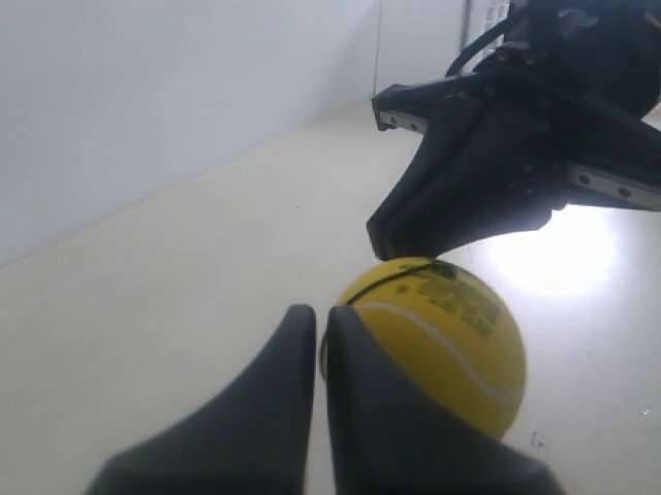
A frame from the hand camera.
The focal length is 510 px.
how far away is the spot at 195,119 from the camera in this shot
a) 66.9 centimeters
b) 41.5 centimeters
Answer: a)
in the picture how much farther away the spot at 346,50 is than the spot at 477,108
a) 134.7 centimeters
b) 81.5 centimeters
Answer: b)
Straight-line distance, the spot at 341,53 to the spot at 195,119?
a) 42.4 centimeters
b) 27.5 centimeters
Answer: a)
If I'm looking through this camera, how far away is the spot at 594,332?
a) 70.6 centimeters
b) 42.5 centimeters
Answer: b)
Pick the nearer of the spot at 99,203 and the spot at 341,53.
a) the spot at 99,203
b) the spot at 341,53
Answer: a)
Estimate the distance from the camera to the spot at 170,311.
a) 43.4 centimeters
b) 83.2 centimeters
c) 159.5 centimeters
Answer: a)
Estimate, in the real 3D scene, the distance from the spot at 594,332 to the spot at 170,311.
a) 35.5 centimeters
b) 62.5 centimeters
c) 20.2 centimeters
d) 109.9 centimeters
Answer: a)
